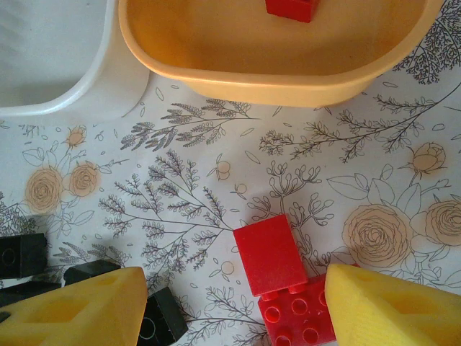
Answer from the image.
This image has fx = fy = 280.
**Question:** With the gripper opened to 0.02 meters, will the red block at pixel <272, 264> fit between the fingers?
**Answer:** no

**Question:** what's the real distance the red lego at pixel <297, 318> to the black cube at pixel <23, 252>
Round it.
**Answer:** approx 0.20 meters

